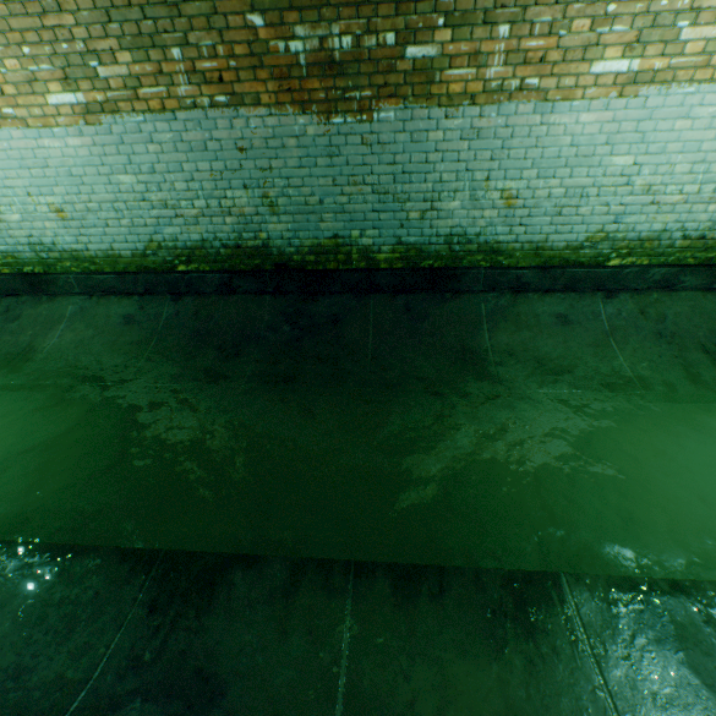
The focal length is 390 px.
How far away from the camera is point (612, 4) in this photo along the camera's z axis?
3.11 metres

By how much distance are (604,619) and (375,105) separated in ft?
13.8

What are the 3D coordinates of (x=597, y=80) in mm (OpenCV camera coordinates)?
(2066, -2393, 3422)

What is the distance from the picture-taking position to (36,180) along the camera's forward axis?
4281 mm

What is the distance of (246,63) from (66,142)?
2.11 meters

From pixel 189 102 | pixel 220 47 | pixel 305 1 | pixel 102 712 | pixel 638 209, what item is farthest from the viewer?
pixel 638 209

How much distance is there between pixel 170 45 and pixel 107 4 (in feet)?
1.74

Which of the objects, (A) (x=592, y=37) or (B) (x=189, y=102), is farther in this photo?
(B) (x=189, y=102)

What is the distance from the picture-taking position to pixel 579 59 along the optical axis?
132 inches

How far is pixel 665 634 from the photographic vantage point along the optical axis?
2.06 meters

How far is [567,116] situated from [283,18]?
8.61 feet

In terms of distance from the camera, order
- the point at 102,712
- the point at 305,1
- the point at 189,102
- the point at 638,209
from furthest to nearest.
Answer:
the point at 638,209 > the point at 189,102 > the point at 305,1 > the point at 102,712

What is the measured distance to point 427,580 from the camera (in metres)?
2.33

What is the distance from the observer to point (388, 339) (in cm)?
430

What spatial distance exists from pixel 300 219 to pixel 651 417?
3.92 m

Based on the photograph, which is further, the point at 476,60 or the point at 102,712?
the point at 476,60

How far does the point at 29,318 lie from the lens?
4.82m

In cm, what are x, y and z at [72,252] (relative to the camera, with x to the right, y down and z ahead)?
(-350, -129, 477)

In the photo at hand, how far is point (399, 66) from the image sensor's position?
3.45m

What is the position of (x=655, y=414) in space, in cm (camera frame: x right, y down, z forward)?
(265, 51, 352)

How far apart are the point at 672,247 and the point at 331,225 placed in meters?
3.67

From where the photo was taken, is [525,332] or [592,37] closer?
[592,37]

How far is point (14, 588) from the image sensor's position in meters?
2.38
